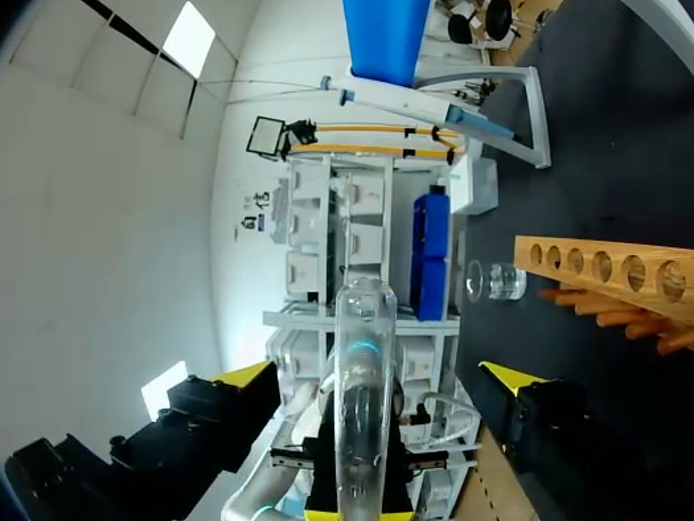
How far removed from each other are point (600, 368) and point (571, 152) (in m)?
0.252

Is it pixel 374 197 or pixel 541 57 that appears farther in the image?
pixel 374 197

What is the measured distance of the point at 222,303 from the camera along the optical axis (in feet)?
8.535

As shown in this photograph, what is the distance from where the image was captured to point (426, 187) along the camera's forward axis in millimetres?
2267

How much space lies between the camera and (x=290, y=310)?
2.134 meters

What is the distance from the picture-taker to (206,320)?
2501 millimetres

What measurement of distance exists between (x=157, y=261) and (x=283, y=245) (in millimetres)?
1128

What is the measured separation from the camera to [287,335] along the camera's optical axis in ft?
7.107

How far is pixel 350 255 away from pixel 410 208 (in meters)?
0.855

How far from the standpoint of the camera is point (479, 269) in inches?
15.43

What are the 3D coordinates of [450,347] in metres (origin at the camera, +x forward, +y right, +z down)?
(2.064, 0.821, 0.701)

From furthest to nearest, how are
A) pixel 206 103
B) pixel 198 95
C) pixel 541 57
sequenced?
pixel 206 103 > pixel 198 95 > pixel 541 57

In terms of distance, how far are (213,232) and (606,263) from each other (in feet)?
9.408

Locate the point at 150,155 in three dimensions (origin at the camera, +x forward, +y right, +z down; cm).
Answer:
(156.9, -147.2, -76.7)

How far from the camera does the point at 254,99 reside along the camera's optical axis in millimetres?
2398

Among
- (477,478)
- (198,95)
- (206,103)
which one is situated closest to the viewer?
(477,478)

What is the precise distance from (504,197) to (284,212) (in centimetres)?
217.9

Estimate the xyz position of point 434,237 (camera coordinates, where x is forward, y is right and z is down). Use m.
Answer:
(1.704, 0.549, -0.149)

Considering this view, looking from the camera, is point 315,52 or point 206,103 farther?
point 315,52

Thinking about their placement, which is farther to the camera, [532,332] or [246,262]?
[246,262]

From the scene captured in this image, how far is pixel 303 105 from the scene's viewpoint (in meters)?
2.337

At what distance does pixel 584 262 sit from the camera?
14.2 centimetres

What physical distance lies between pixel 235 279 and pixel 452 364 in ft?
6.897
